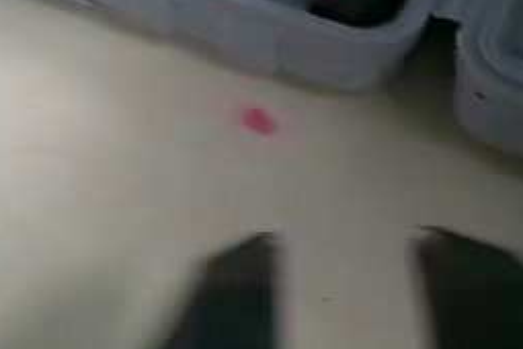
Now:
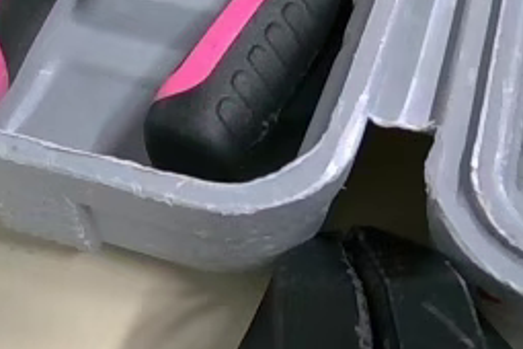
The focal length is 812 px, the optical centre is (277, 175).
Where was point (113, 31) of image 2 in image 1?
out of view
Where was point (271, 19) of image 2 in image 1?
out of view
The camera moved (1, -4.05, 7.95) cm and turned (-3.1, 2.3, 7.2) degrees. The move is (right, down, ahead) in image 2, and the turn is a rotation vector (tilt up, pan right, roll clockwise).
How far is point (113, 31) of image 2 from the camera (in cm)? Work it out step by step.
Match in image 1: out of view, so can't triangulate
Estimated depth ≈ 12.0 cm
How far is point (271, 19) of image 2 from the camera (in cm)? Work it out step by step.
Match in image 1: out of view, so can't triangulate
Estimated depth ≈ 10.0 cm
